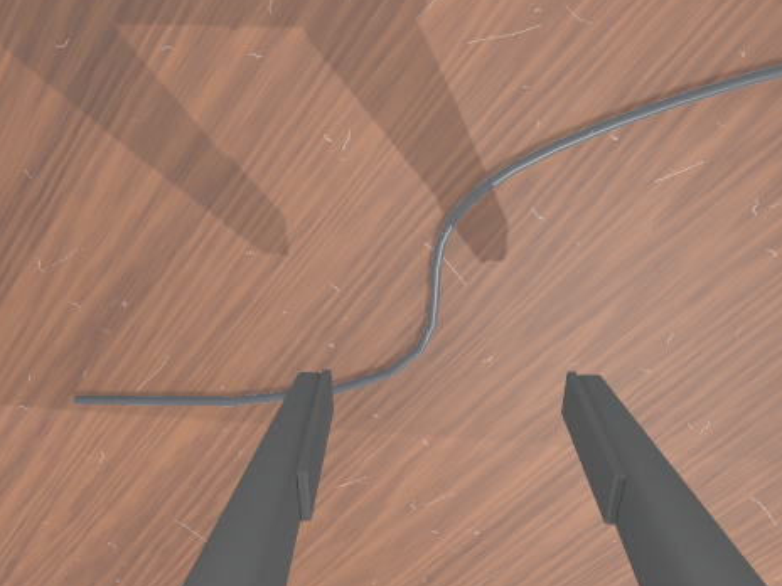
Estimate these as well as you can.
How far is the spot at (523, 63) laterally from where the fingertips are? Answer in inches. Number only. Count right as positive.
+0.8

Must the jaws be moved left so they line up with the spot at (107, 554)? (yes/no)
Yes

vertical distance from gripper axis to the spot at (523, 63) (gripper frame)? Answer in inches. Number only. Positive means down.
-3.1

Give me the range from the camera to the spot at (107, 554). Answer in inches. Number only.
8.8

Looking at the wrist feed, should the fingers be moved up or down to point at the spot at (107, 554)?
down

